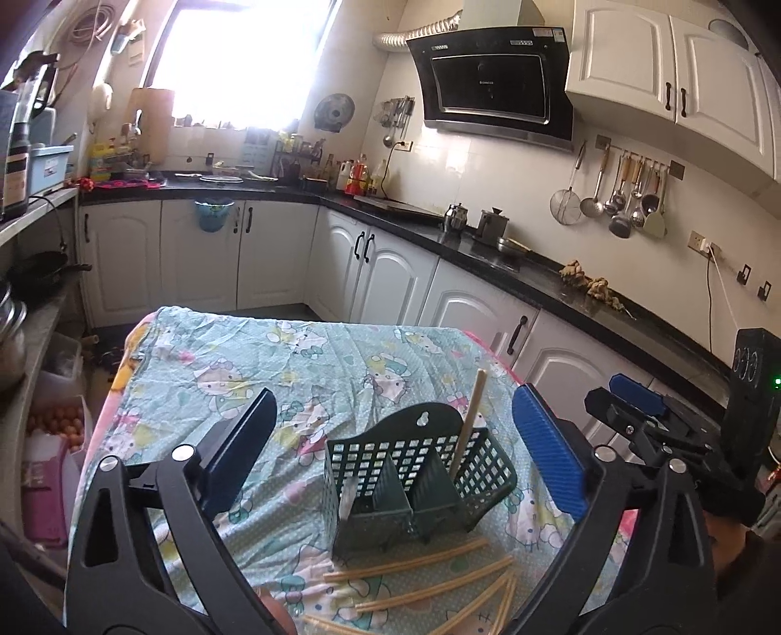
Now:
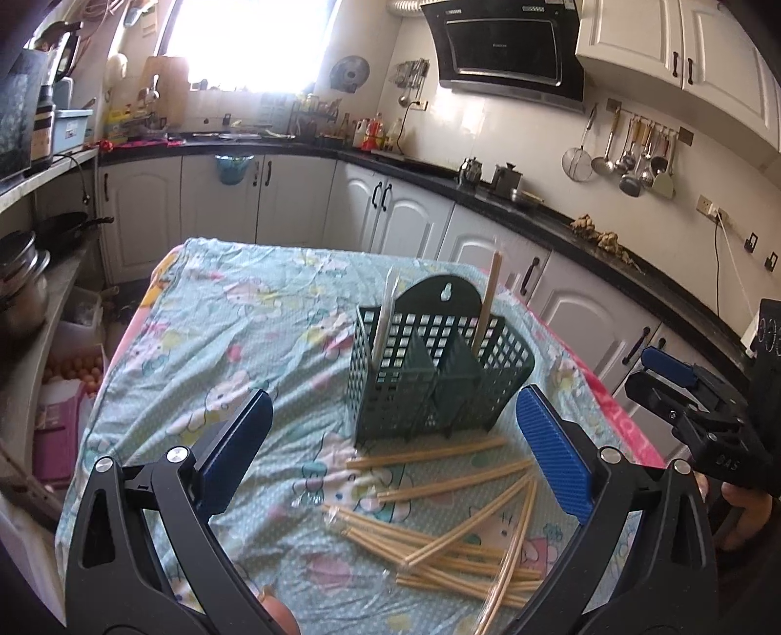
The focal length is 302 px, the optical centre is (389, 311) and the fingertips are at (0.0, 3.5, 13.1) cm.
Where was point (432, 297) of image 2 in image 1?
[407, 424]
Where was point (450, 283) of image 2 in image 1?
[427, 411]
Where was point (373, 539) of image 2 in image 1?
out of view
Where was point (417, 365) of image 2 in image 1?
[389, 506]
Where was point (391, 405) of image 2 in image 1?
[365, 531]
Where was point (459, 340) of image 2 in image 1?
[437, 461]
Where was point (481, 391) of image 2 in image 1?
[459, 511]
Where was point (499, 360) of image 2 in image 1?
[479, 474]
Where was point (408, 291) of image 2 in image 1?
[382, 422]
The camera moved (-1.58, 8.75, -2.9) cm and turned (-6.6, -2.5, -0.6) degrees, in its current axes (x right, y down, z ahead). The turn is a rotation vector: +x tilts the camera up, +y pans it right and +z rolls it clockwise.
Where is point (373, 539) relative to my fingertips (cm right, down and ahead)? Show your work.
Match in image 1: out of view, so can't triangulate
Estimated depth ≈ 19.7 cm
Right of the camera ≈ -1.3 cm
Down from the camera ≈ 19.0 cm
From the fingertips = (right, down, depth) - fingertips = (-1.3, 19.0, 19.7) - (0.0, 3.5, 13.1) = (-1.3, 15.5, 6.6) cm
Between the fingers? no
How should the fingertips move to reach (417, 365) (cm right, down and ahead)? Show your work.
Match in image 1: (389, 506)
Lens distortion: too large to triangulate
Estimated depth ≈ 29.5 cm
Right of the camera = (x - centre x) * depth / focal length = (417 - 389) * 29.5 / 302 = 2.7 cm
Down from the camera = (y - centre y) * depth / focal length = (365 - 311) * 29.5 / 302 = 5.3 cm
From the fingertips = (right, down, depth) - fingertips = (2.7, 5.3, 29.5) - (0.0, 3.5, 13.1) = (2.7, 1.8, 16.4) cm
Between the fingers? no
